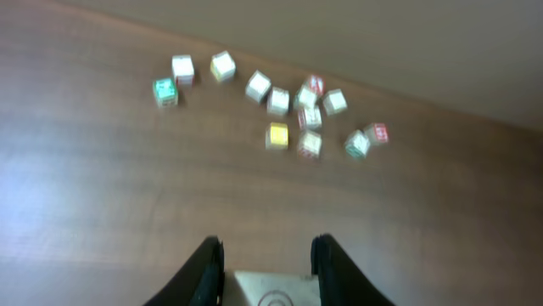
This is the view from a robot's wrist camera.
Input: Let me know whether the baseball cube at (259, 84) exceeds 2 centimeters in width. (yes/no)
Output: yes
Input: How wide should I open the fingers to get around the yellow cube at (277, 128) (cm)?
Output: 3.5 centimeters
